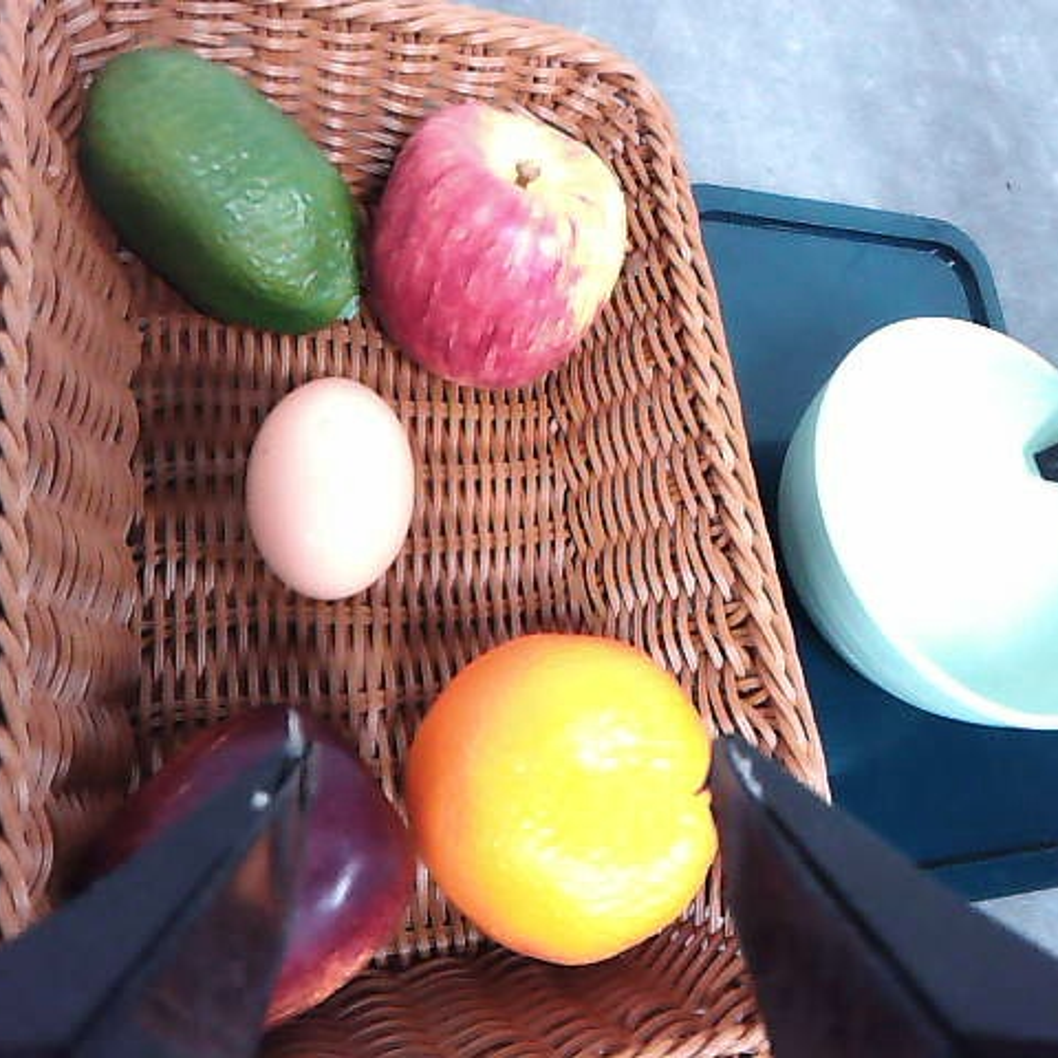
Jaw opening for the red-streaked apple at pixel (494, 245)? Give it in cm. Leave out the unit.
6.7
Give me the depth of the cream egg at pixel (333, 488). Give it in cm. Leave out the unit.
25.0
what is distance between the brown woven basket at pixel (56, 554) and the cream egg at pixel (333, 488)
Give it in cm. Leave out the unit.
6.4
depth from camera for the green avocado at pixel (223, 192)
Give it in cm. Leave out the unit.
25.4
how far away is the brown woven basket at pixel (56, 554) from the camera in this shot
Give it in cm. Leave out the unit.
22.0
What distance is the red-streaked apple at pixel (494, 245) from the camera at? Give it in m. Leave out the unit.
0.258
